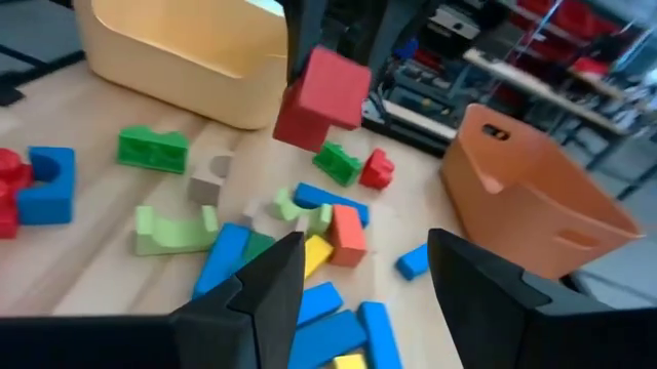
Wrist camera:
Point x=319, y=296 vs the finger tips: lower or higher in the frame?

lower

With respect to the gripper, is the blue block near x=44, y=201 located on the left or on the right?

left

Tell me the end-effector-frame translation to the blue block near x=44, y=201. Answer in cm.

left 22.1 / down 4.0 / forward 12.5

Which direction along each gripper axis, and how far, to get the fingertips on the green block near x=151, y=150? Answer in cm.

left 18.9 / down 2.6 / forward 22.3

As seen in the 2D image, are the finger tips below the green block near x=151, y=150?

yes

